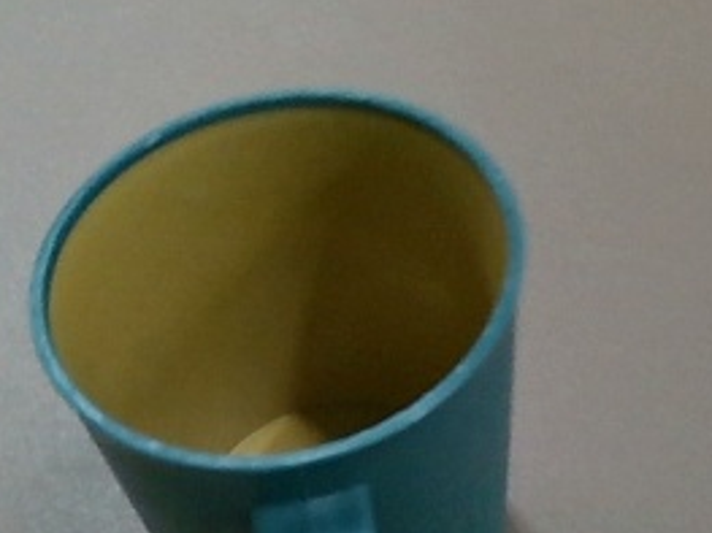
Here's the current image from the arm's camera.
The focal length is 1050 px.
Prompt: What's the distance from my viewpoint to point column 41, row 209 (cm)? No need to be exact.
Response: 33cm

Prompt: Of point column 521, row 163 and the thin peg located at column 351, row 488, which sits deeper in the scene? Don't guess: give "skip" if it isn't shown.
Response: skip

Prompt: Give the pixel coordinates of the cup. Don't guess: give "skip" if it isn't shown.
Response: column 285, row 382

